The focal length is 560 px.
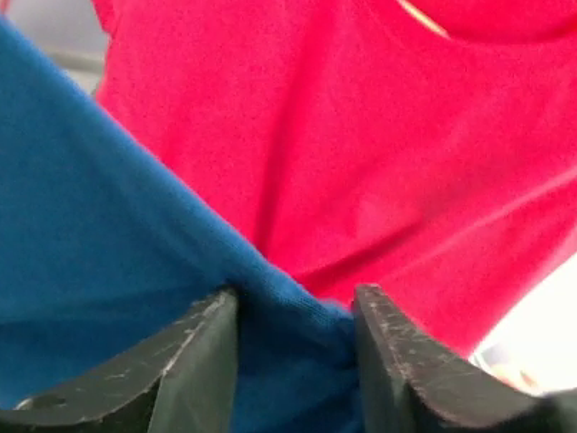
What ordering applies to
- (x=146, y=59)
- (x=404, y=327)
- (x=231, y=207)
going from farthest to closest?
(x=231, y=207), (x=146, y=59), (x=404, y=327)

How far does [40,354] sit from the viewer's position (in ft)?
0.579

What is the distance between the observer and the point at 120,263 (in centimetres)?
15.6

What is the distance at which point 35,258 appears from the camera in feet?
0.533

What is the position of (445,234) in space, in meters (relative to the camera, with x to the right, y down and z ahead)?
(0.107, 0.012, 0.375)

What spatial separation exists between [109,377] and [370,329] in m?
0.049

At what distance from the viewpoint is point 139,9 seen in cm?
40.6

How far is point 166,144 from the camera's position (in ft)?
1.421

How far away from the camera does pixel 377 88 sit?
385 mm

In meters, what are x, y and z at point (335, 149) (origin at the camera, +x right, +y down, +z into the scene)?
(0.035, -0.048, 0.410)

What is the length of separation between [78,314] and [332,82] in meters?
0.275

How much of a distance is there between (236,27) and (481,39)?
6.51 inches

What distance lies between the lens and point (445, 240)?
0.375 metres

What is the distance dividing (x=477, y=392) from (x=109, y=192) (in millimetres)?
109

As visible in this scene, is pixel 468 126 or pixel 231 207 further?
pixel 231 207

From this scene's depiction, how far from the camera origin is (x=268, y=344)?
145 millimetres

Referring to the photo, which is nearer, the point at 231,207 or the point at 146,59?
the point at 146,59

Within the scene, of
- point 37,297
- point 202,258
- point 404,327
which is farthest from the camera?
point 37,297

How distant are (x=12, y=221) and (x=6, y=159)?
18 millimetres

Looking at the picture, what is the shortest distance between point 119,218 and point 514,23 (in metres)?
0.295

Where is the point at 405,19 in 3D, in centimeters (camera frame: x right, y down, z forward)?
(7.6, -12.7, 36.2)

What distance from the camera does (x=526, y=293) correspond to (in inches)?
15.25

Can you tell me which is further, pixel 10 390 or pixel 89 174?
pixel 10 390
